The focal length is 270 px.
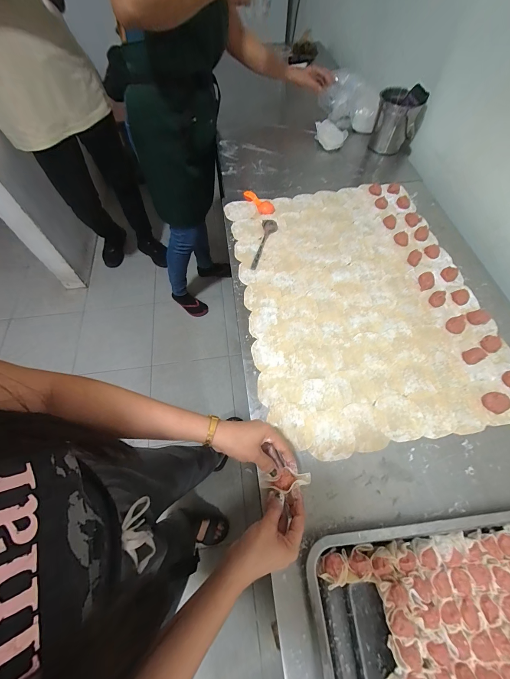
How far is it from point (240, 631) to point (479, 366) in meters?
1.157

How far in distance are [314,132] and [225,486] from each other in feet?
4.505

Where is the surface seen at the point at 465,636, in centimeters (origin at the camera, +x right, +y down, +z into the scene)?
(25.6, 36.2, 33.2)

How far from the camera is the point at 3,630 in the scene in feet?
0.449

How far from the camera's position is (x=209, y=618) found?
291 mm

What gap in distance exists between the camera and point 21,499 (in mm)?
163

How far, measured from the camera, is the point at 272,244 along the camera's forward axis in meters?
0.685

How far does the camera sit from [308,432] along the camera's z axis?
1.554 feet

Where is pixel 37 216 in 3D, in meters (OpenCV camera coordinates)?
(-1.146, -0.646, 1.436)

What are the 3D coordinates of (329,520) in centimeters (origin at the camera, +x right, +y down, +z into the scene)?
(11.4, 27.7, 41.7)

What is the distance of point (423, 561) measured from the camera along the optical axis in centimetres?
36.1

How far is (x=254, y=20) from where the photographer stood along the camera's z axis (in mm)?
711

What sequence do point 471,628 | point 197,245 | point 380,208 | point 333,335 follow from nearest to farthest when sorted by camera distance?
point 471,628 → point 333,335 → point 380,208 → point 197,245

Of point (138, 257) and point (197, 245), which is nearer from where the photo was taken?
point (197, 245)

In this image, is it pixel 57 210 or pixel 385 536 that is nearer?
pixel 385 536

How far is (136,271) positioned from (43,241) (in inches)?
18.26

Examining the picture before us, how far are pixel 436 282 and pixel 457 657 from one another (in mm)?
614

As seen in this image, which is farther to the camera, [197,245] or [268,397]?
[197,245]

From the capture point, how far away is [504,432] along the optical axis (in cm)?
47.1

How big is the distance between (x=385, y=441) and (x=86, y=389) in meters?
0.461

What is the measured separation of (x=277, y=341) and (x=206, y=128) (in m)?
0.797

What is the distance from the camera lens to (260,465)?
1.323 feet

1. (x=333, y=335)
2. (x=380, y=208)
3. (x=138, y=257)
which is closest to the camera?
(x=333, y=335)
